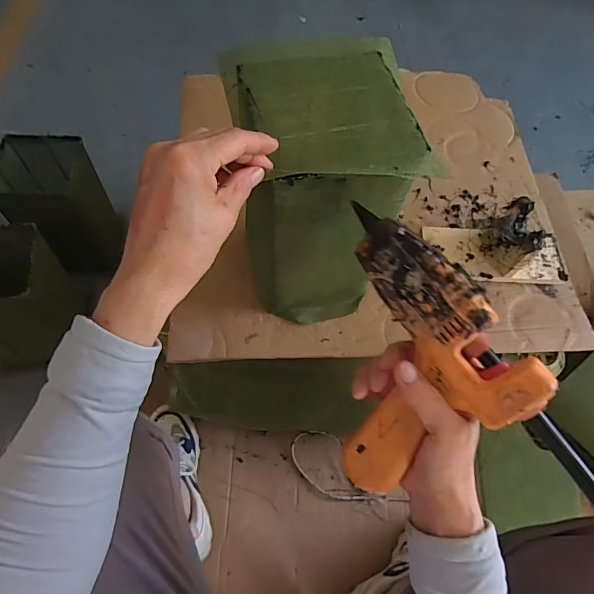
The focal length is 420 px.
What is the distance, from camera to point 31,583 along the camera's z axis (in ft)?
0.791

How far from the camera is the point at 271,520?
727 mm

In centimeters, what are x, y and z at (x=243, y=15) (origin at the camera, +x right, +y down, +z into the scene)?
(-17.8, -94.5, 141.0)

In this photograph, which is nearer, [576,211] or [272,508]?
[272,508]

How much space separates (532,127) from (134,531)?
1428mm

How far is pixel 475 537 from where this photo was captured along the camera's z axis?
285mm

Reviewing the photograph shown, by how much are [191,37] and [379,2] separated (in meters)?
0.709

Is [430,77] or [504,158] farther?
[430,77]

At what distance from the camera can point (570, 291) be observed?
584 mm

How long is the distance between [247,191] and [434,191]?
455mm

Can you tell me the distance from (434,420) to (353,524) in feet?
1.829

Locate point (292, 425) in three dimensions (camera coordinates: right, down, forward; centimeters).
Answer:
(-0.7, 18.4, 60.2)

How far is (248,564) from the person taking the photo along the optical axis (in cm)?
69.2

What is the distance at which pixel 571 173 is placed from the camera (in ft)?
3.861

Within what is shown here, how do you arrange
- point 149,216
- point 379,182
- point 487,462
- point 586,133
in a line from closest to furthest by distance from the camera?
point 149,216
point 379,182
point 487,462
point 586,133

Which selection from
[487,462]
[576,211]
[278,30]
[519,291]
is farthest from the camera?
[278,30]

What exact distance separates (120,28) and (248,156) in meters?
1.318

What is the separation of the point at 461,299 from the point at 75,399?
0.243 m

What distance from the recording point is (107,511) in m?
0.278

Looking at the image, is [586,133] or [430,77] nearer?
[430,77]

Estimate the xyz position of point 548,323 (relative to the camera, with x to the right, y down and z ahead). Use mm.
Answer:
(336, 35, 561)

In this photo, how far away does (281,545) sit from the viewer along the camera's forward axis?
2.329 feet

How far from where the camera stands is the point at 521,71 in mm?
1465
